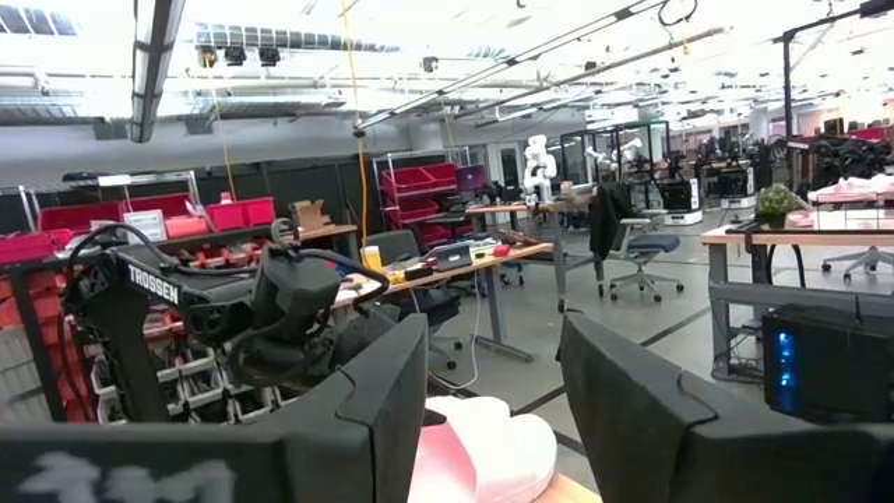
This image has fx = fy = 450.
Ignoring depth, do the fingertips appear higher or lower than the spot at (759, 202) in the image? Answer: lower
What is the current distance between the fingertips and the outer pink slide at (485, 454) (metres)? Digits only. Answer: 0.384
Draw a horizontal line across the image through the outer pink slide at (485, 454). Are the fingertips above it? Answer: yes
